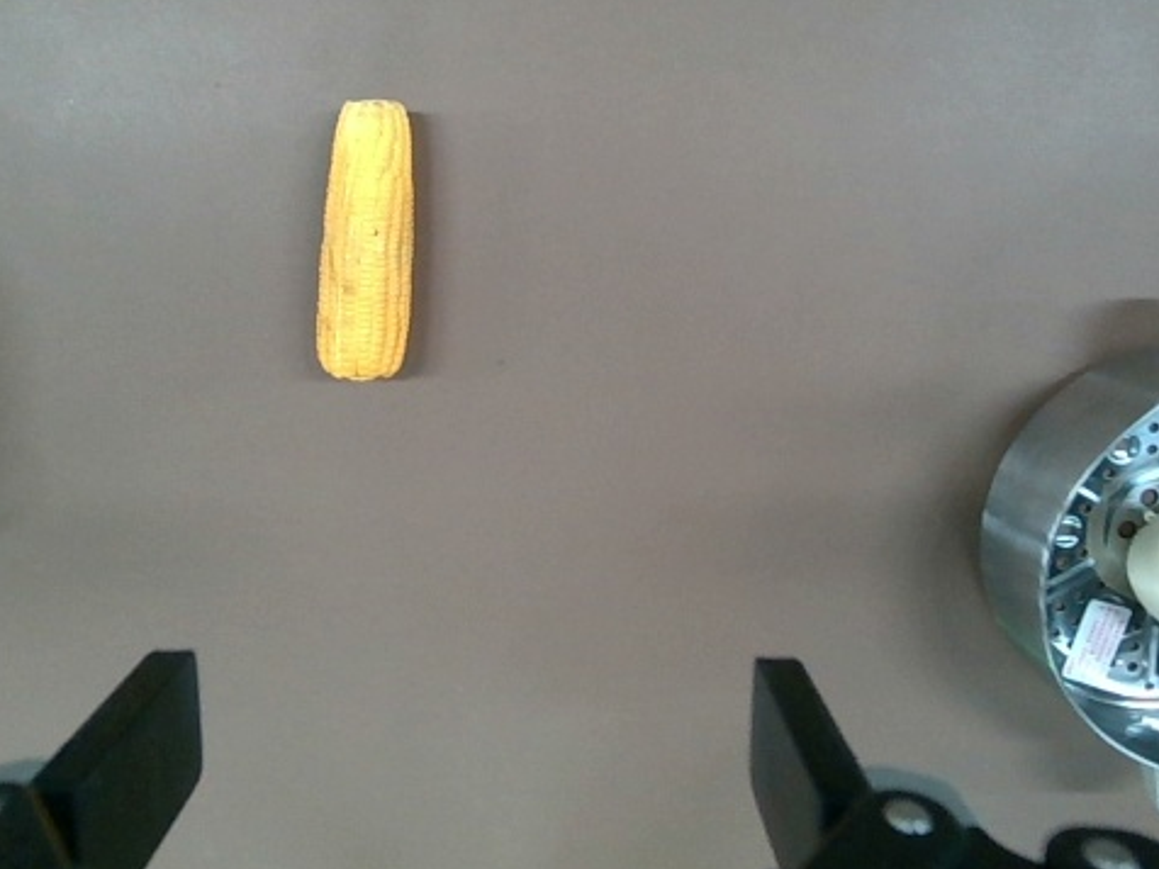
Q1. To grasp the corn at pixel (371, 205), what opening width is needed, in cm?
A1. 4.7 cm

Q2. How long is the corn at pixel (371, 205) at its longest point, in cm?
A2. 15.1 cm

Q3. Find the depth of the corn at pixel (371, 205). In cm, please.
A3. 50.5 cm

